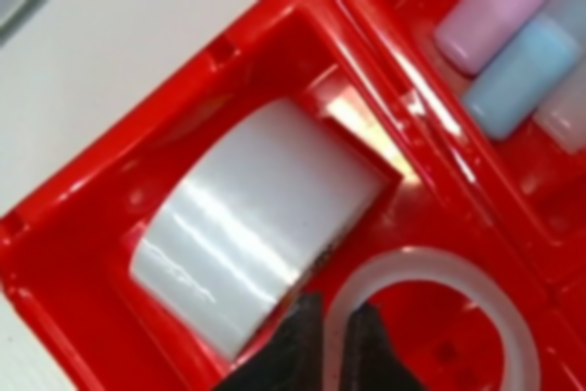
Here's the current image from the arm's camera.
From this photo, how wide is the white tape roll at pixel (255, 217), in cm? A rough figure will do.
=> 5 centimetres
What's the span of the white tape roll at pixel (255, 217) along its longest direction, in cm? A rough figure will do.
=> 8 centimetres
